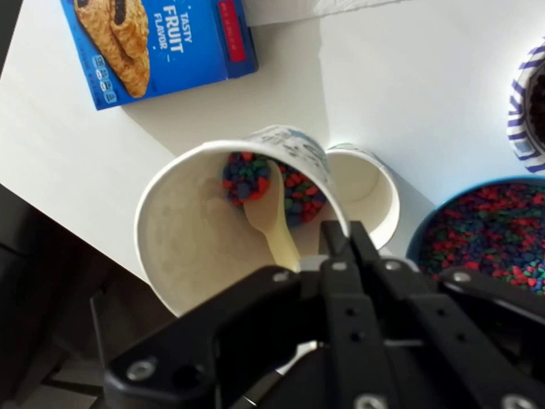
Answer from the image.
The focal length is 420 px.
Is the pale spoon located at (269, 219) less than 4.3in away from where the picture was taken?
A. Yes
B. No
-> B
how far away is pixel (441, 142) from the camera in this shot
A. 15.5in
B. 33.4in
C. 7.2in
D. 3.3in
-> A
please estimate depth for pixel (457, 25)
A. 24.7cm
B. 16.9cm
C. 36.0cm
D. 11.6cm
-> C
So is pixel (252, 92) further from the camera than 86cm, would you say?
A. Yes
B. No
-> B
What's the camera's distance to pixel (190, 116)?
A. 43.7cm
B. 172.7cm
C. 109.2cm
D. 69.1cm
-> A
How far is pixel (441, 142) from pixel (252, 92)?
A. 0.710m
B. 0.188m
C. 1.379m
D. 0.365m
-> B
